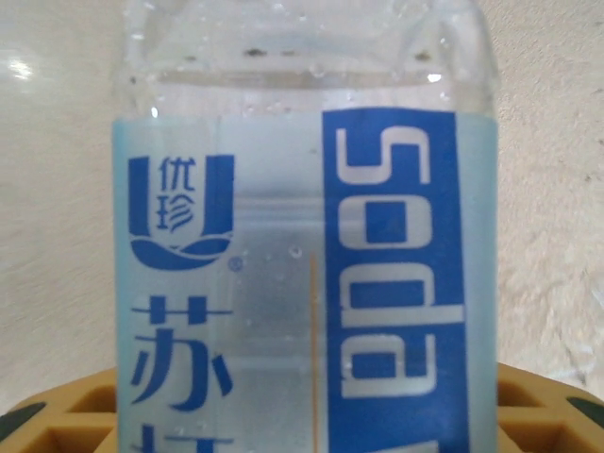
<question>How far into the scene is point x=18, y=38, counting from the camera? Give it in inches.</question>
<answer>Point x=18, y=38 sits about 4.6 in away.</answer>
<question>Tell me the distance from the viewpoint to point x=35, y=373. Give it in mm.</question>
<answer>Depth: 112 mm.</answer>
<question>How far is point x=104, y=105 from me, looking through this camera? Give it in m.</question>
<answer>It's about 0.117 m away.</answer>
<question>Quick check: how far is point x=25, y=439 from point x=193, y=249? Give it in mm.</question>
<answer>Approximately 39 mm.</answer>
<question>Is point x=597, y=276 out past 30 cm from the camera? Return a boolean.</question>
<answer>false</answer>
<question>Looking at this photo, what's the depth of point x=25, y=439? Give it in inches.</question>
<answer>2.2 in or so.</answer>
